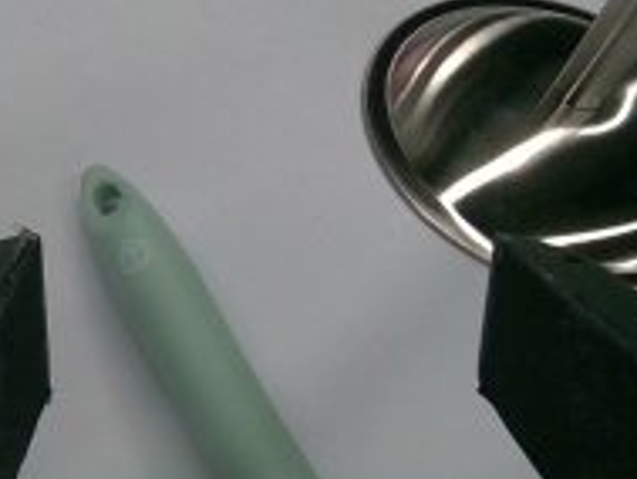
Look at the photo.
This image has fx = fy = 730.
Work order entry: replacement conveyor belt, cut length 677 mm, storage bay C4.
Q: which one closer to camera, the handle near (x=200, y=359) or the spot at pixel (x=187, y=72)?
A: handle near (x=200, y=359)
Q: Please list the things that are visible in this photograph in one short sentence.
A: A pale green handle with a hole at its end, a shiny rounded metal object and two dark gripper jaws are visible on a light surface.
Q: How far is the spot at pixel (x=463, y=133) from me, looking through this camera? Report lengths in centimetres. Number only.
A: 28.1
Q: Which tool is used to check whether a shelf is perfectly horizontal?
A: A spirit level
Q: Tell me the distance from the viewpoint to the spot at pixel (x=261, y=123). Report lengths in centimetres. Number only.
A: 27.0
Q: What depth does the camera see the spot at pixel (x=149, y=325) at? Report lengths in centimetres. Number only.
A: 19.7
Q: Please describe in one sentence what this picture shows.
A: The picture shows a close view, between two dark gripper jaws, of a pale green handle and part of a shiny, rounded metal object on a plain light surface.
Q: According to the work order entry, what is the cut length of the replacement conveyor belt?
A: 677 mm
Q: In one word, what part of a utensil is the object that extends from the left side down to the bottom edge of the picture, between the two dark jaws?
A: Handle
